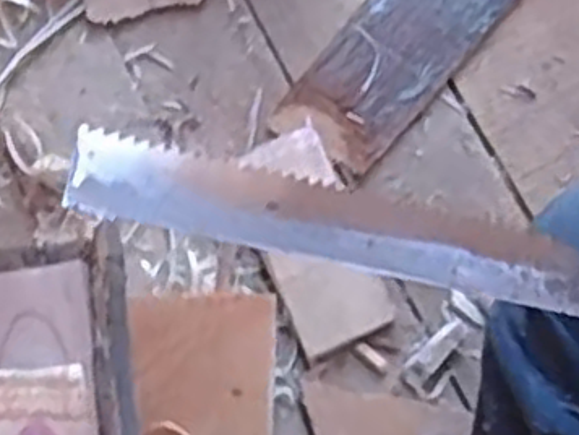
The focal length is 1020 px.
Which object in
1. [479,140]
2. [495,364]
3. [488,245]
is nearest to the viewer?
[488,245]

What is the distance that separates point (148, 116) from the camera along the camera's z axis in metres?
0.657

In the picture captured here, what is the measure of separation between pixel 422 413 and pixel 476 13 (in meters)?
0.251

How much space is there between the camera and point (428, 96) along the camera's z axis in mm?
644

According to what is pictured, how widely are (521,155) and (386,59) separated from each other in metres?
0.105

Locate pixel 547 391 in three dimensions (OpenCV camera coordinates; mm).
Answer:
(114, 77, 452)

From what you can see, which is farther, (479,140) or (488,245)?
(479,140)

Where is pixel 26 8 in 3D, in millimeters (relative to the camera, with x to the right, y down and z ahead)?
(-170, -135, 662)

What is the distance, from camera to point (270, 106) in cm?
65.8

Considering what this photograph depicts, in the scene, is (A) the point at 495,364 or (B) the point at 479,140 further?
(B) the point at 479,140

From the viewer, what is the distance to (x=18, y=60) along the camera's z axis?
662 millimetres

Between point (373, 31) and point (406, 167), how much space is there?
0.293 ft

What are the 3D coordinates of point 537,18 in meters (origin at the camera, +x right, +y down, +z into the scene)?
(0.163, -0.130, 0.657)

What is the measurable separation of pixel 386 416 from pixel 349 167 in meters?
0.152

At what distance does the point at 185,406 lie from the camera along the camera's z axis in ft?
1.945

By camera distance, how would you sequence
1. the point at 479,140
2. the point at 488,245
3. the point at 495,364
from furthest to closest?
the point at 479,140
the point at 495,364
the point at 488,245

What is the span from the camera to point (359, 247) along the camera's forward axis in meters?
0.333

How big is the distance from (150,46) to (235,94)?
65 mm

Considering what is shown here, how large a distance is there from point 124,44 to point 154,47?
0.066 ft

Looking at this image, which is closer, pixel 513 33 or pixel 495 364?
pixel 495 364

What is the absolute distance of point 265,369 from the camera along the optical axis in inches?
23.60

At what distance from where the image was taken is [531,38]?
654 mm

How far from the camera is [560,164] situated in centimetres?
63.6
